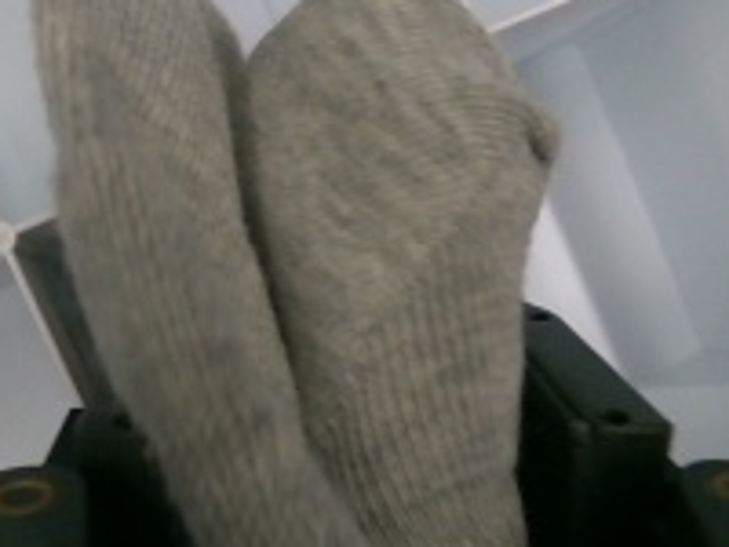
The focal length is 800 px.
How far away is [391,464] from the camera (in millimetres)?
65

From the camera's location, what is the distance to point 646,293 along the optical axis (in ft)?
0.573

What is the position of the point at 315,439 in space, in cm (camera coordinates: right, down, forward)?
(-0.4, 1.4, 6.4)

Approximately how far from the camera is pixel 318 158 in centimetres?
6.8

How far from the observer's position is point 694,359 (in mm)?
174

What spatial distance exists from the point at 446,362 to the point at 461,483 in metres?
0.010

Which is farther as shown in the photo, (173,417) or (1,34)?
(1,34)

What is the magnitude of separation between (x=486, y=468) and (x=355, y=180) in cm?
2.7

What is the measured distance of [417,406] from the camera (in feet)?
0.215

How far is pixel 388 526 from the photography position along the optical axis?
6.5 cm

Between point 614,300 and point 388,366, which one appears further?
point 614,300

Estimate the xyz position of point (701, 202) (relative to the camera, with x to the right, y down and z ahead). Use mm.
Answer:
(64, -13, 161)

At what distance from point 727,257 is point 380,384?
0.117m

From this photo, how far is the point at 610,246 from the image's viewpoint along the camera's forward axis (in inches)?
6.81

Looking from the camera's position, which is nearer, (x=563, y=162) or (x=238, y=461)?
(x=238, y=461)

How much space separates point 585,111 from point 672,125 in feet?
0.064

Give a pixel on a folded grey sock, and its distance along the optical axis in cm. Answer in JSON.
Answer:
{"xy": [318, 209], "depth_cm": 6.7}

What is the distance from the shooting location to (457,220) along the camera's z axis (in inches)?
2.63
